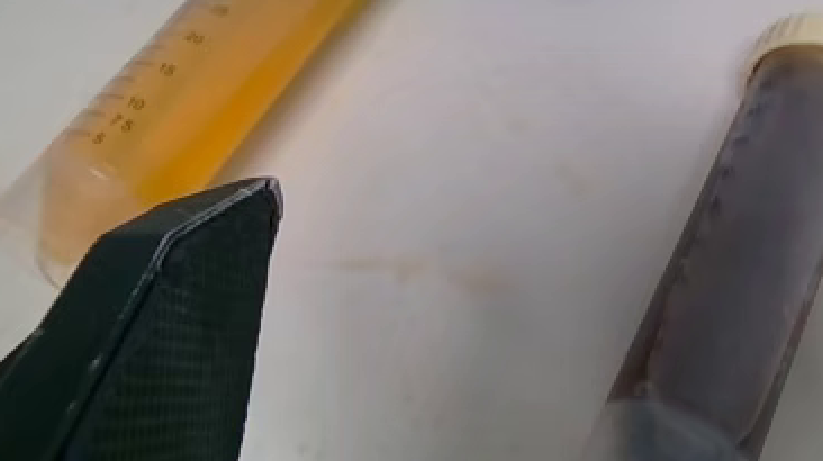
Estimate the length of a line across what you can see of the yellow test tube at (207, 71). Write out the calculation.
True size ≈ 2.8 cm
Edges: (160, 29), (258, 117)
Size in pixels = sqrt((258 - 160)^2 + (117 - 29)^2) = 132 px
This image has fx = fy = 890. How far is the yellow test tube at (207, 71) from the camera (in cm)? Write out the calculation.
Depth = focal length * true size / size in pixels = 890 * 2.8 / 132 = 18.9 cm
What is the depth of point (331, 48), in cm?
22.1
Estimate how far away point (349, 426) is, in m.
0.16
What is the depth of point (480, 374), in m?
0.17
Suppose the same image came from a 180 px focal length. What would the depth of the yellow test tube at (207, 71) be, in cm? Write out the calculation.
Depth = focal length * true size / size in pixels = 180 * 2.8 / 132 = 3.8 cm
